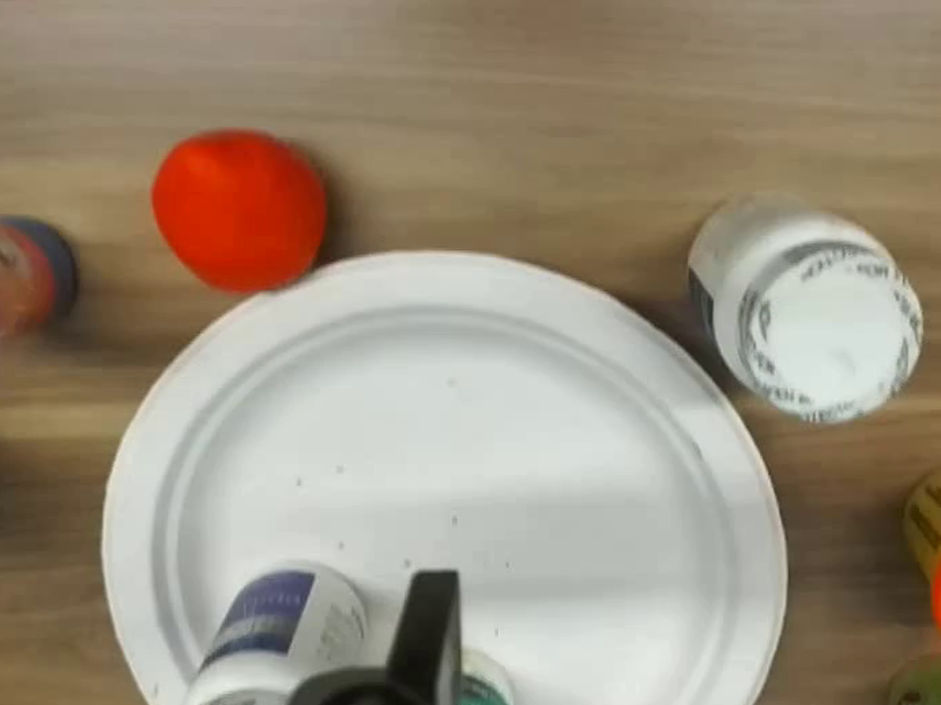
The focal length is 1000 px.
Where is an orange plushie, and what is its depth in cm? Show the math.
Pixel: (240, 210)
Opposite edges: (151, 211), (328, 211)
Span in pixels = 328 - 151 = 177 px
Physical span ~ 4.6 cm
Distance = focal length * physical span / span in pixels = 1000 * 4.6 / 177 = 26.0 cm
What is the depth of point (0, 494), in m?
0.33
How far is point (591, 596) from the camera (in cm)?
34.5
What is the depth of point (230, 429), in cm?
31.9
